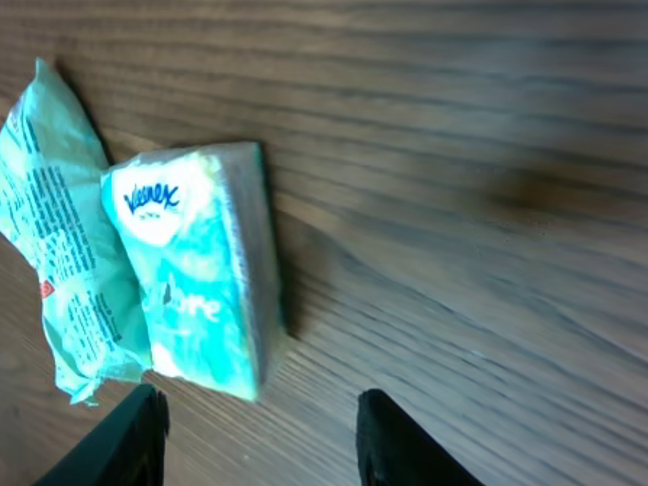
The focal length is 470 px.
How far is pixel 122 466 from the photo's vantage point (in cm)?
6.2

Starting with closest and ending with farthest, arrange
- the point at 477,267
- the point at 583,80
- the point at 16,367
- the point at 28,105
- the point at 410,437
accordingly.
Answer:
the point at 410,437, the point at 583,80, the point at 477,267, the point at 28,105, the point at 16,367

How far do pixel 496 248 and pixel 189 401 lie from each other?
0.14m

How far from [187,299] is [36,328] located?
0.16 m

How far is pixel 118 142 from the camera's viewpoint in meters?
0.17

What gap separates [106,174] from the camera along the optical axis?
0.15 m

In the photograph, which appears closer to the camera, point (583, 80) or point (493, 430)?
point (583, 80)

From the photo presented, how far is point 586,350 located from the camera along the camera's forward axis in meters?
0.12

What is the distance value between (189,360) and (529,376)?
99 millimetres

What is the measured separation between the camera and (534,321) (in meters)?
0.13

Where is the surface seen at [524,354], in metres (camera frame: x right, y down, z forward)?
(0.053, 0.030, 0.132)

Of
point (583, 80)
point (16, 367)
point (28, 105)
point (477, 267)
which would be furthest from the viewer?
point (16, 367)

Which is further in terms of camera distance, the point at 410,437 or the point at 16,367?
the point at 16,367

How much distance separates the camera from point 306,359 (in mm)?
165

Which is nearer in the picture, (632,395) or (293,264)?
(632,395)

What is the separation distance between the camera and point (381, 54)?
122mm

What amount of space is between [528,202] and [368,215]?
0.134 feet

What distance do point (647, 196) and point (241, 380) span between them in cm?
11.0

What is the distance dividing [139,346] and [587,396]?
13.3 cm

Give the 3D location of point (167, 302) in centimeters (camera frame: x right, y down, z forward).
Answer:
(-4.9, 1.9, 14.3)

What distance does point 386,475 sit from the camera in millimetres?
78

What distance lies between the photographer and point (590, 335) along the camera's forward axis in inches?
4.85

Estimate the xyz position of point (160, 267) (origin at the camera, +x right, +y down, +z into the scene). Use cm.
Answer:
(-5.1, 0.8, 14.0)
